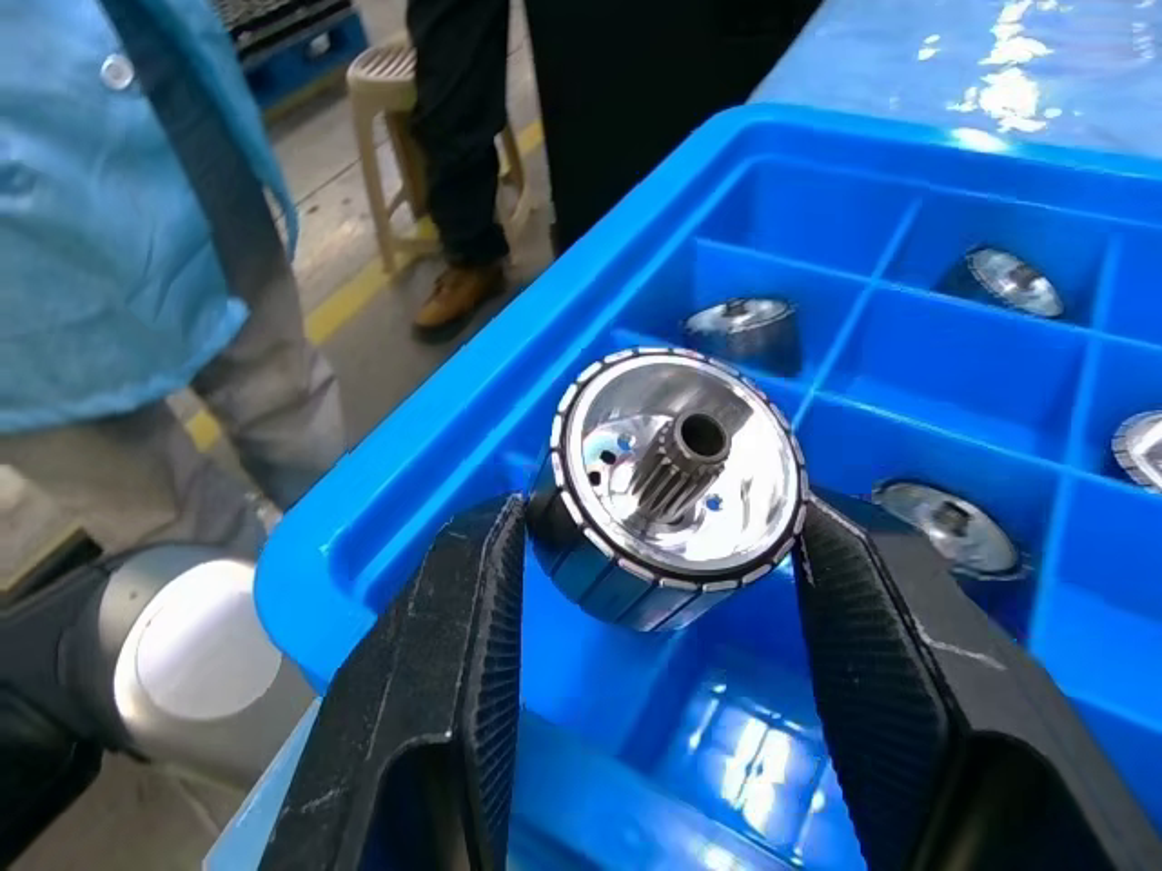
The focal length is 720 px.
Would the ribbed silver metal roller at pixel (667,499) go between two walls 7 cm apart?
yes
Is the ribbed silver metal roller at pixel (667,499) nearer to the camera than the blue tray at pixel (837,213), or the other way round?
the ribbed silver metal roller
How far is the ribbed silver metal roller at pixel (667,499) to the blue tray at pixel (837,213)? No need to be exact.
approx. 18 cm
